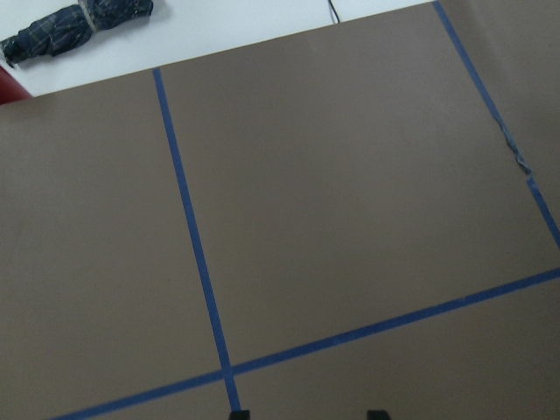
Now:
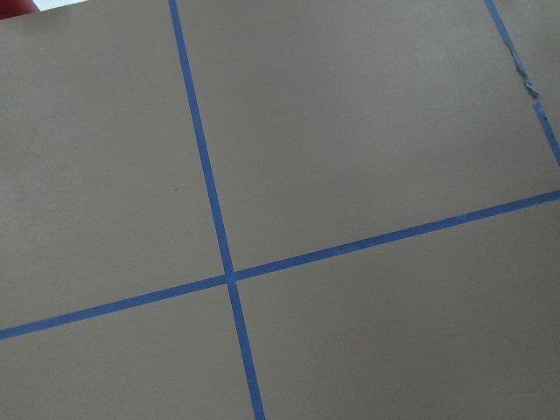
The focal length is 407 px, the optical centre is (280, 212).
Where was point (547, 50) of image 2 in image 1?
[536, 124]
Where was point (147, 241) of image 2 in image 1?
[139, 336]
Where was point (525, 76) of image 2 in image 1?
[516, 152]
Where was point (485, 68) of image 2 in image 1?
[475, 144]
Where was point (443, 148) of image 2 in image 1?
[438, 228]
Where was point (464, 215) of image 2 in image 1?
[464, 298]
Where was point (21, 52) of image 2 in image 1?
[11, 139]
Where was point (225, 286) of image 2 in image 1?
[222, 382]
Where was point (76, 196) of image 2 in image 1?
[66, 289]
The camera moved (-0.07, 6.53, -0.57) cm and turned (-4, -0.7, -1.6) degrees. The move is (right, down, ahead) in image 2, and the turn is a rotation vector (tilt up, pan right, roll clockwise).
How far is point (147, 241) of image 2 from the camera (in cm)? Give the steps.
In image 1: (139, 336)
Lens distortion: small
Corrected for the turn = (139, 336) rotated by (4, 0.7, 1.6) degrees = (144, 301)
Disparity in y = 301 - 241 = 60 px
Pixels from centre = 301 - 212 = 89 px
Depth = (focal length * move down - pixels from centre * move ahead) / disparity = (407 * 6.53 - 89 * (-0.57)) / 60 = (2657.71 - (-50.73)) / 60 = 2708.44 / 60 = 45.1 cm
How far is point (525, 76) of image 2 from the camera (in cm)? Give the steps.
In image 1: (516, 152)
Lens distortion: small
Corrected for the turn = (516, 152) rotated by (4, 0.7, 1.6) degrees = (528, 129)
Disparity in y = 129 - 76 = 53 px
Pixels from centre = 129 - 212 = -83 px
Depth = (focal length * move down - pixels from centre * move ahead) / disparity = (407 * 6.53 - (-83) * (-0.57)) / 53 = (2657.71 - 47.31) / 53 = 2610.4 / 53 = 49.3 cm
